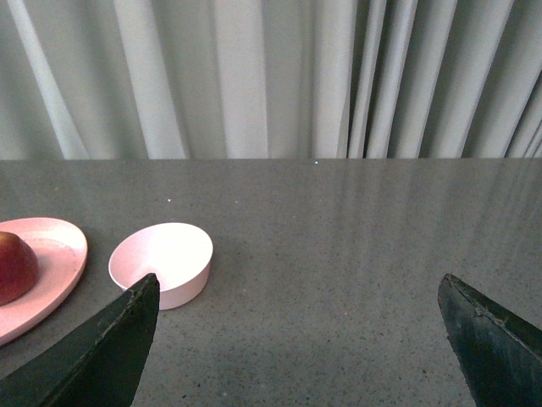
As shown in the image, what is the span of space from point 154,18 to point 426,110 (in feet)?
1.711

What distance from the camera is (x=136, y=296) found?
8.6cm

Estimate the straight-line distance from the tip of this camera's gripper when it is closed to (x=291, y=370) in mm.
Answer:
258

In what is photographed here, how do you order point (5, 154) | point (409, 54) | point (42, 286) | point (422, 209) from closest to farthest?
point (42, 286) < point (422, 209) < point (409, 54) < point (5, 154)

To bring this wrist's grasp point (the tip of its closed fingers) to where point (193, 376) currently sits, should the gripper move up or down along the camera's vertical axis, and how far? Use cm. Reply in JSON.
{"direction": "down", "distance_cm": 13.7}

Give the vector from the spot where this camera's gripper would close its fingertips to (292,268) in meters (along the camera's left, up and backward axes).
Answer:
(-0.020, -0.056, -0.337)

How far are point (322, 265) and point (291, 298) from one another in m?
0.070

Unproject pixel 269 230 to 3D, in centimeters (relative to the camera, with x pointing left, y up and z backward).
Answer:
(0.2, -3.4, -50.7)

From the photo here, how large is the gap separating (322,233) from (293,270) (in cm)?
9.2

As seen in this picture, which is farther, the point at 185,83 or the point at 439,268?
the point at 185,83

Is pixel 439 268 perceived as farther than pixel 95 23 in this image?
No

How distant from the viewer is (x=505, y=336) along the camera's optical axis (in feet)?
0.245

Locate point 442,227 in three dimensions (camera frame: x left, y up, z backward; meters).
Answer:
(-0.261, -0.031, -0.512)

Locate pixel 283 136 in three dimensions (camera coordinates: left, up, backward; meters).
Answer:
(-0.025, 0.148, -0.698)

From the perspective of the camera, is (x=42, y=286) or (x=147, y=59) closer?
(x=42, y=286)

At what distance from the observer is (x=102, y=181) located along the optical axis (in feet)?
2.098

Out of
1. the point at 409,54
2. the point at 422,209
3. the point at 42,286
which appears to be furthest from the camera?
the point at 409,54

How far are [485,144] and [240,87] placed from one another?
0.518m

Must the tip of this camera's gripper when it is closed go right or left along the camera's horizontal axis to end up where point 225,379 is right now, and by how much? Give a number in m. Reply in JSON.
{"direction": "left", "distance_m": 0.051}

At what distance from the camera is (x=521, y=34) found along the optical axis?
0.574 metres

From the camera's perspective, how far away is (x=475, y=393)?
0.086m

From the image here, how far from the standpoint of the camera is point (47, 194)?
0.602 m

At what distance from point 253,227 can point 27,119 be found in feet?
1.870

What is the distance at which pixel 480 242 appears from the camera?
48.2 cm

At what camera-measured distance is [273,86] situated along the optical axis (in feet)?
2.097

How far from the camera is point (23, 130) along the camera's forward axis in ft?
2.351

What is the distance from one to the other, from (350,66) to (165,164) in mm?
408
